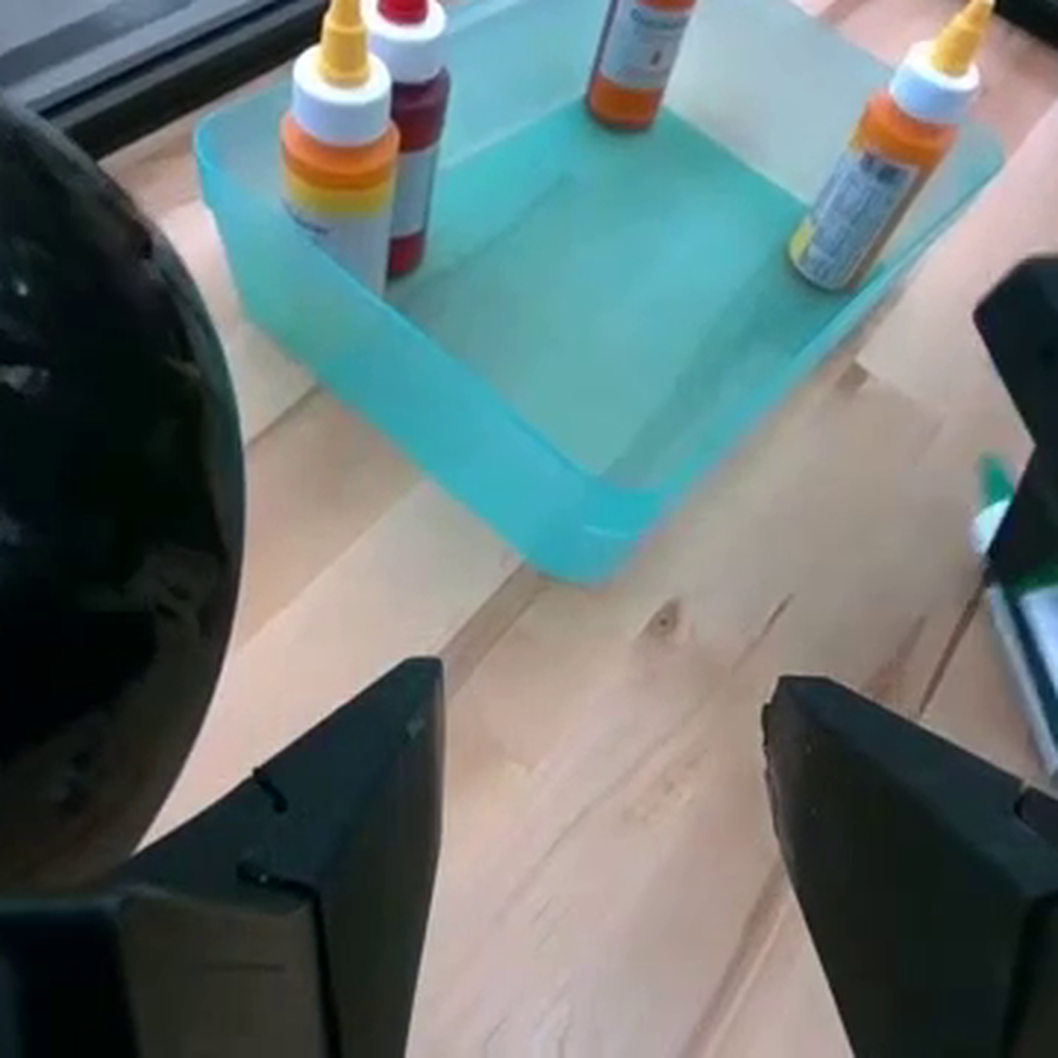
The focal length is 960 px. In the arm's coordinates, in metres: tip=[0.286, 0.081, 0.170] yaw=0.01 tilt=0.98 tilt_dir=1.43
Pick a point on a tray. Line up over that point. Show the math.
Tray: pixel (606, 324)
Where the gripper would land: (425, 978)
Gap right in the image ≈ 0.053 m
Gap up in the image ≈ 0.232 m
Image right, in the arm's axes = (cos(yaw), sin(yaw)) = (cos(0.01), sin(0.01)) = (1.000, 0.010)
Image up, in the arm's axes = (-sin(yaw), cos(yaw)) = (-0.010, 1.000)
Move = gap right × image right + gap up × image up = 0.053 × (1.000, 0.010) + 0.232 × (-0.010, 1.000) = (0.051, 0.233) m
Goal = tip + move = (0.286, 0.081) + (0.051, 0.233) = (0.337, 0.314) m
Distance to move = √(0.051² + 0.233²) = 0.239 m
Lined up already (within 0.02 m)? 0.239 ≥ 0.02, so no
